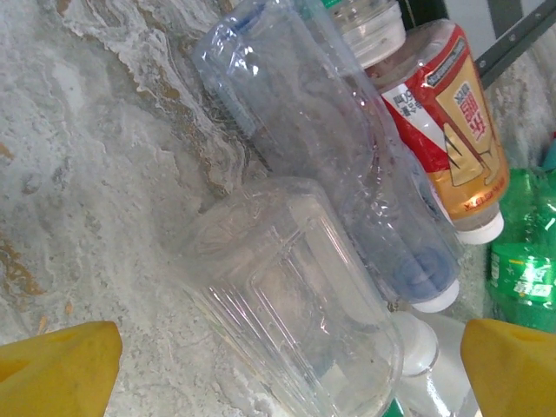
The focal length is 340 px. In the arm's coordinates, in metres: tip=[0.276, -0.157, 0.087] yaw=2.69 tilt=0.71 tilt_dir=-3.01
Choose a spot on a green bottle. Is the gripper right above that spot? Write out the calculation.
Green bottle: pixel (519, 282)
Going straight down, the gripper lands at: (255, 317)
Gap right in the image: about 0.242 m
Gap up in the image: about -0.035 m (measured parallel to the ground, though from here the point appears above the landing spot)
Image right, in the arm's axes = (cos(yaw), sin(yaw)) = (cos(2.69), sin(2.69)) = (-0.900, 0.436)
Image up, in the arm's axes = (-sin(yaw), cos(yaw)) = (-0.436, -0.900)
Move = gap right * image right + gap up * image up = 0.242 * (-0.900, 0.436) + (-0.035) * (-0.436, -0.900) = (-0.203, 0.137) m
Target = tip + move = (0.276, -0.157) + (-0.203, 0.137) = (0.073, -0.020) m
Length of the move = sqrt((-0.203)^2 + 0.137^2) = 0.245 m
Lined up (within 0.02 m)? 0.245 >= 0.02, so no
